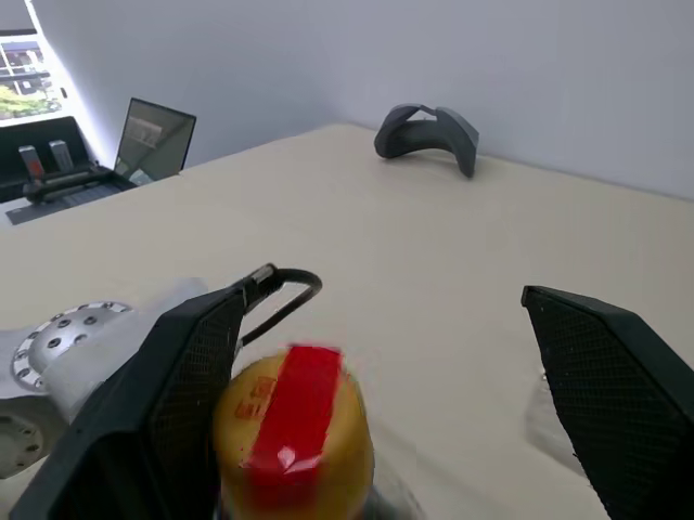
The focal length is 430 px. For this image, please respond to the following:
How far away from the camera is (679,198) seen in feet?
1.768

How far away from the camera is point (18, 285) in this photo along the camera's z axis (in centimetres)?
43.1

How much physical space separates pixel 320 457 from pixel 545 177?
2.081 feet

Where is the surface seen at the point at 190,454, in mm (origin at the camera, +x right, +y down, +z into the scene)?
(-24, 30, 65)

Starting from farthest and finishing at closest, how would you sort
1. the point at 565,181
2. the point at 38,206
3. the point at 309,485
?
1. the point at 38,206
2. the point at 565,181
3. the point at 309,485

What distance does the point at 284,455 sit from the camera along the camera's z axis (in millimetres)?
68

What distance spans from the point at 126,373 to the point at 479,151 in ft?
2.292

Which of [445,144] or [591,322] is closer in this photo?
[591,322]

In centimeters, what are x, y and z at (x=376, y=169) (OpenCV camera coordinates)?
(5.3, -13.8, 65.1)

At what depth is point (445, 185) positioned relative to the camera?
0.594 m

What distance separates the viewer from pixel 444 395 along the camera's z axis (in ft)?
0.999

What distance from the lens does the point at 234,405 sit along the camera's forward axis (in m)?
0.074

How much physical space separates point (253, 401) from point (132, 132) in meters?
0.982

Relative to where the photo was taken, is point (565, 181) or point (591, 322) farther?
point (565, 181)

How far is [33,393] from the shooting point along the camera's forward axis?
166 mm

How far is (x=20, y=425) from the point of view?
17.4cm

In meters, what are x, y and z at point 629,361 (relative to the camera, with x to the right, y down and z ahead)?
(0.046, 0.016, 0.067)

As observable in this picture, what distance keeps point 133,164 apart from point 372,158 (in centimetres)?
54.2

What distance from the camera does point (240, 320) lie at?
0.306ft

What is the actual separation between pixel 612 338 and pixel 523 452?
0.233 metres

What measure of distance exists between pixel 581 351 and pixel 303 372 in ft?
0.173

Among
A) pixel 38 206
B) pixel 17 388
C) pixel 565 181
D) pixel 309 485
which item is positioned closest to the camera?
pixel 309 485

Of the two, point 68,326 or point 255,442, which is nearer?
point 255,442
